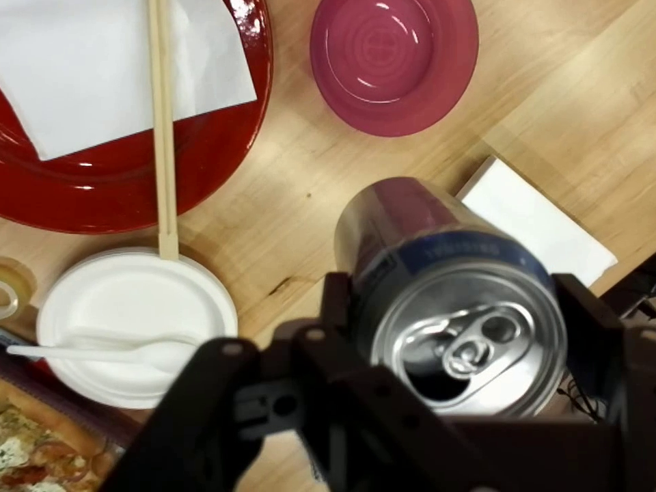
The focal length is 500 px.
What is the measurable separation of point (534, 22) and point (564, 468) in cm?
39.3

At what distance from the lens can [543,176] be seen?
443mm

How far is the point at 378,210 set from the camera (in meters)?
0.191

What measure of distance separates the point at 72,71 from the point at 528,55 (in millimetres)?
339

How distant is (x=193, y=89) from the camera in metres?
0.365

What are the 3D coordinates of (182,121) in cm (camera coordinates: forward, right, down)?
(37.5, -10.6, -9.2)

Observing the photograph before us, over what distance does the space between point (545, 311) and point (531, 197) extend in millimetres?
301

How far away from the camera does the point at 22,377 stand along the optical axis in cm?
40.5

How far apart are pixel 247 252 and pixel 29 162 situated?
168mm

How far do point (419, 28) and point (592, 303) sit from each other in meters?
0.298

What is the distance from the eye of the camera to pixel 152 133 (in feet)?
1.230

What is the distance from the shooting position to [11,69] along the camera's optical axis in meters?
0.344

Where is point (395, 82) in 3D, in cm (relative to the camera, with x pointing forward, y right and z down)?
(38.8, 5.3, -12.8)

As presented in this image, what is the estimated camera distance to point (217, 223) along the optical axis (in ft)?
1.362

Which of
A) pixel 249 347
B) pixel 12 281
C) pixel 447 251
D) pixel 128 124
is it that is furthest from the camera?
pixel 12 281

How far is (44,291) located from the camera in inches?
16.28

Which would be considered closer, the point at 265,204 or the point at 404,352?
the point at 404,352

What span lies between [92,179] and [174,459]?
0.338 m

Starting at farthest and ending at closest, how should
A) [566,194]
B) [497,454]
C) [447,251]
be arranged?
1. [566,194]
2. [447,251]
3. [497,454]

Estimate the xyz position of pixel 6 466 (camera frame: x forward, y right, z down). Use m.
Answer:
(0.451, -0.276, 0.190)

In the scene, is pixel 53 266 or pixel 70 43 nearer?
pixel 70 43

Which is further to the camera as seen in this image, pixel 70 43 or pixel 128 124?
pixel 128 124

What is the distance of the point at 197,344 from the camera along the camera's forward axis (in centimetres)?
44.1
